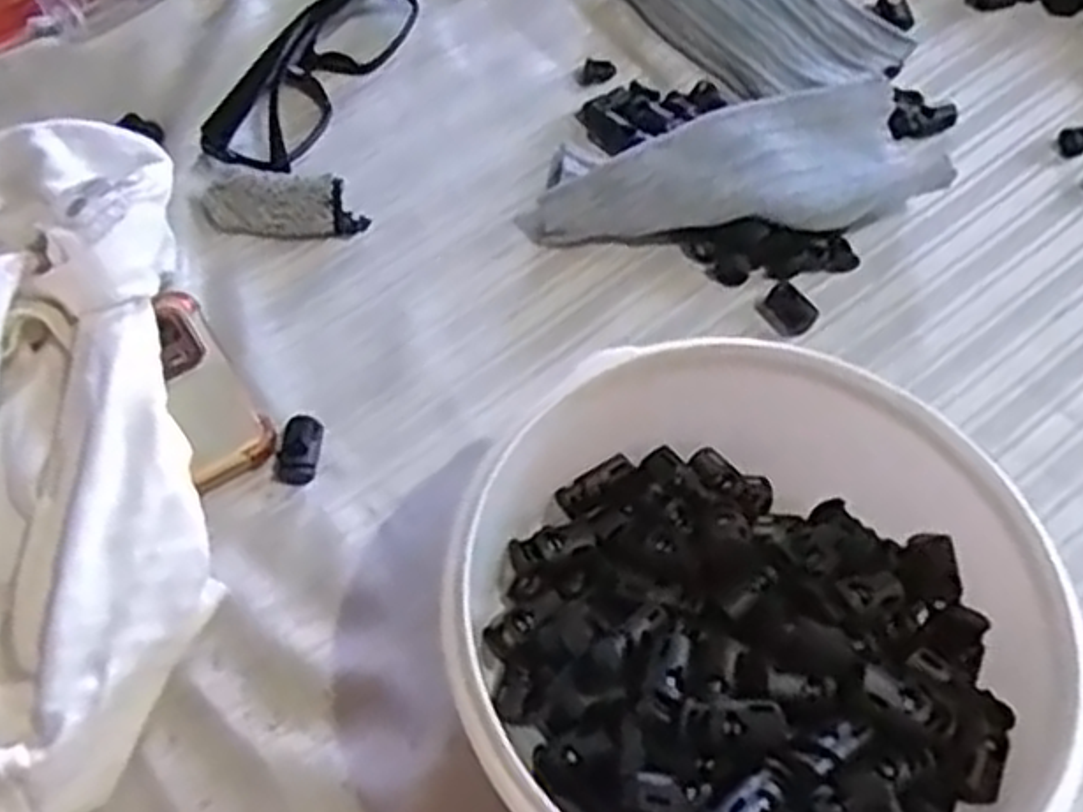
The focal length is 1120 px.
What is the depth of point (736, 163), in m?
0.429
